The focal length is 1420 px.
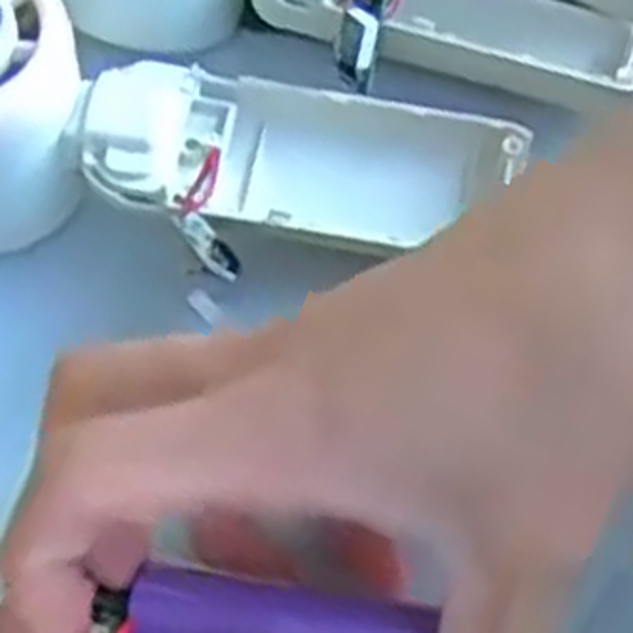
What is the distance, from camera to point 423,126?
0.357 m

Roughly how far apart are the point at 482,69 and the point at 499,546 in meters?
0.155

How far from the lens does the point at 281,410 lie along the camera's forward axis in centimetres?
24.2

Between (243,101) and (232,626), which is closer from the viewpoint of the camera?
(232,626)

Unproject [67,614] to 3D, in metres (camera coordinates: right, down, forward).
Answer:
(-0.045, 0.053, 0.255)

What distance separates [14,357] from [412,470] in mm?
153

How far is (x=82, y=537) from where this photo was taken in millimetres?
250

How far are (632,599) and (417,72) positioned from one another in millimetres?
147

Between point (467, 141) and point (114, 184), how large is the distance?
8.9cm

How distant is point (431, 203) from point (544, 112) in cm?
3.8

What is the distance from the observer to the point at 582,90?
359 millimetres

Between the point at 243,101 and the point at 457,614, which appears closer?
the point at 457,614

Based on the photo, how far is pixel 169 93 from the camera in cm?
36.0

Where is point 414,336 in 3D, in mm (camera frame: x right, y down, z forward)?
(17, 3, 239)

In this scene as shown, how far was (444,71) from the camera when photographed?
14.46 inches

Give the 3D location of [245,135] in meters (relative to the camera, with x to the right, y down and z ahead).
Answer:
(-0.018, -0.046, 0.363)

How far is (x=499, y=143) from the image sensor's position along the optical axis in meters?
0.356

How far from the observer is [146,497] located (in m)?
0.247

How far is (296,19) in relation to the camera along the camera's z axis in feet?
1.220

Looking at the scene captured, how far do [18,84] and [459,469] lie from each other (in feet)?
0.490
